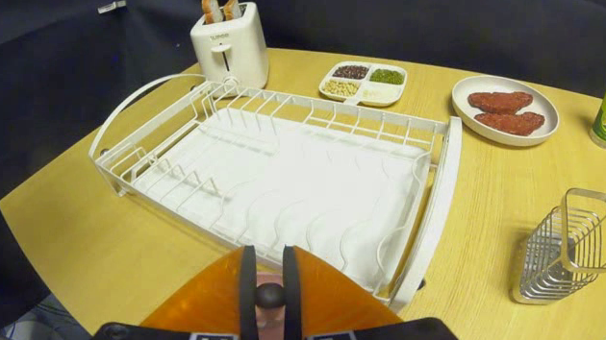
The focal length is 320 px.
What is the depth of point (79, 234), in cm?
33.9
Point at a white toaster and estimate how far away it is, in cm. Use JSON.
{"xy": [229, 43], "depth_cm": 51.9}
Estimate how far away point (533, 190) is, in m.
0.28
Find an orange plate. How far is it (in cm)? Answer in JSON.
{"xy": [212, 304], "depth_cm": 8.8}
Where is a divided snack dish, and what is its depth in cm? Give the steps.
Location: (365, 83)
Opposite edges: (323, 78), (404, 88)
Apparent size = sqrt((404 - 323)**2 + (88 - 78)**2) = 82 px
Actual size ~ 15.1 cm
Distance = focal length * actual size / apparent size = 320 * 15.1 / 82 = 58.9 cm
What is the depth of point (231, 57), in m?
0.54
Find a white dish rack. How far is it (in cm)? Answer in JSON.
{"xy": [284, 180], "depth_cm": 37.9}
